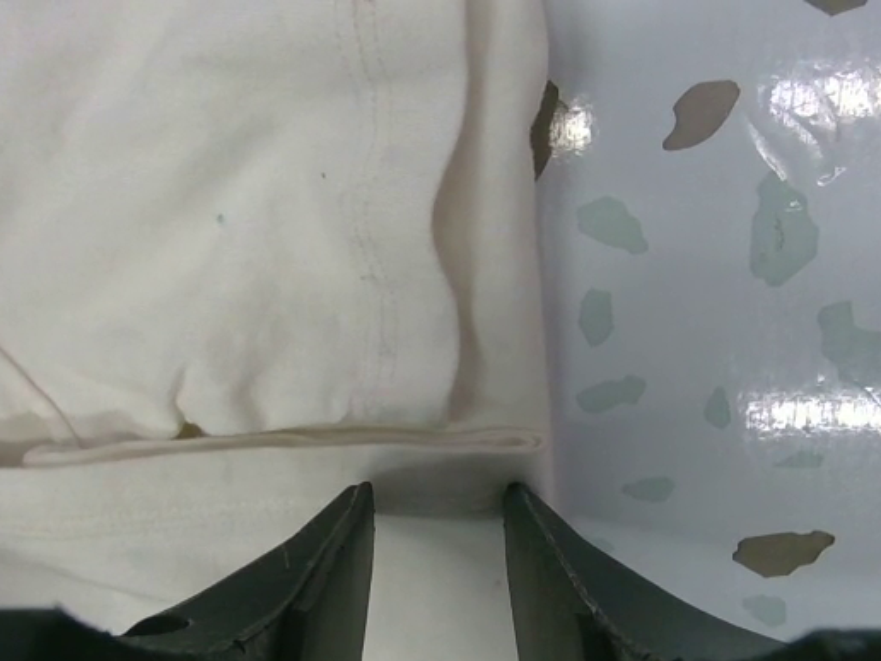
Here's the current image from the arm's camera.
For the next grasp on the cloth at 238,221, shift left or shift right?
Left!
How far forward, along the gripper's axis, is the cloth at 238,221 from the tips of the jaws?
The cloth at 238,221: 0.040 m.
